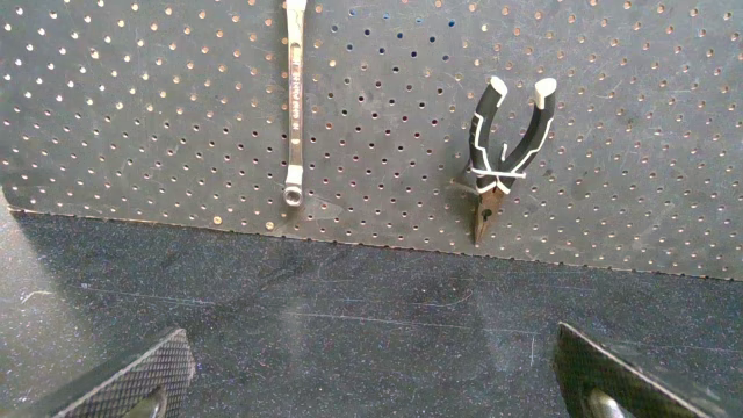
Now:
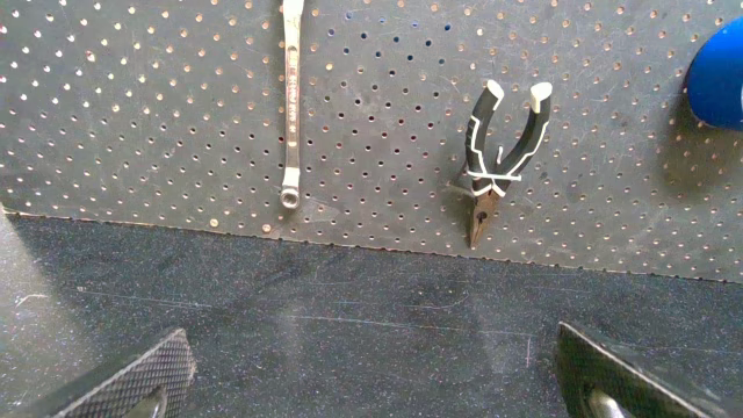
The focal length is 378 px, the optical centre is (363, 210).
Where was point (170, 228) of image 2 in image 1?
[173, 225]
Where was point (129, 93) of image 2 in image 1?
[132, 90]
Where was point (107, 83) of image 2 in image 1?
[110, 80]
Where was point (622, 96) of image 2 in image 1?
[628, 93]
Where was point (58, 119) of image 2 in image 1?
[62, 116]
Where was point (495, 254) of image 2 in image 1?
[499, 252]
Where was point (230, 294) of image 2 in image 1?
[233, 291]
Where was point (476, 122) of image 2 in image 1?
[480, 119]
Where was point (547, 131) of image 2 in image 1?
[552, 128]
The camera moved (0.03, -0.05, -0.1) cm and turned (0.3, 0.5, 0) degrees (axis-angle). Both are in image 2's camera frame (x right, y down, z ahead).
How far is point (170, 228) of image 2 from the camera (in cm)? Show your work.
Match in image 1: (173, 225)
Lens distortion: small
Without the rotation = (173, 225) rotated by (-0.3, -0.5, 0) degrees = (169, 227)
Shift in x = 169 − 170 = -1 px, too small to triangulate
Depth ≈ 37.6 cm
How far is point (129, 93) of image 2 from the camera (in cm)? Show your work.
Match in image 1: (132, 90)
Lens distortion: small
Without the rotation = (132, 90) rotated by (-0.3, -0.5, 0) degrees = (128, 92)
Shift in x = 128 − 129 = -1 px, too small to triangulate
Depth ≈ 31.7 cm
